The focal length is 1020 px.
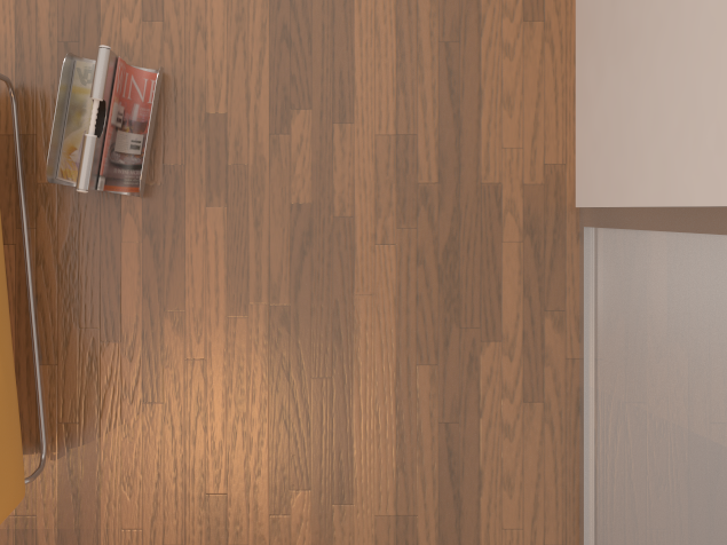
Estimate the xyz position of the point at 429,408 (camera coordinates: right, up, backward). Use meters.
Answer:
(0.14, -0.28, -2.17)

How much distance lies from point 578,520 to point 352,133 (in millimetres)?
941

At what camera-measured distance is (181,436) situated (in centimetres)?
213

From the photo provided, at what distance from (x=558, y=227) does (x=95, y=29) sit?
1056 millimetres

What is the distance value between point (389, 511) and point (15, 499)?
78cm

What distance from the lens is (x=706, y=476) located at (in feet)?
5.19

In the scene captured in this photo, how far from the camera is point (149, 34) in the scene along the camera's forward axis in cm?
208

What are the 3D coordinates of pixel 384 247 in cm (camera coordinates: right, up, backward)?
(4, 5, -214)

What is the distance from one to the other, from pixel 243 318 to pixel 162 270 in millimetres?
198

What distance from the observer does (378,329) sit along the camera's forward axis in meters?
2.15

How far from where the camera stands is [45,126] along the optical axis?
2.07 metres

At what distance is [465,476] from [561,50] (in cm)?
92

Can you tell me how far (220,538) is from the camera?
2154 mm

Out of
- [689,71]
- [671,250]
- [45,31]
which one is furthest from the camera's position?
[45,31]

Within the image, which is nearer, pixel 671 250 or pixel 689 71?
pixel 689 71

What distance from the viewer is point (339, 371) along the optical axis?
7.06ft

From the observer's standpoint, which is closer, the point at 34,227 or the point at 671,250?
the point at 671,250

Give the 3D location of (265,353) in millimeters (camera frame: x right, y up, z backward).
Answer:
(-207, -169, -2137)

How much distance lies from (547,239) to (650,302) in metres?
0.40

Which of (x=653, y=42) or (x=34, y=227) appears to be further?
(x=34, y=227)

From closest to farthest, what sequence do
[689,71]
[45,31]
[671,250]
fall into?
[689,71], [671,250], [45,31]

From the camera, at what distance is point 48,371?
2.10 meters

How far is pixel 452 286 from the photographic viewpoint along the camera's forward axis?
2.16 meters
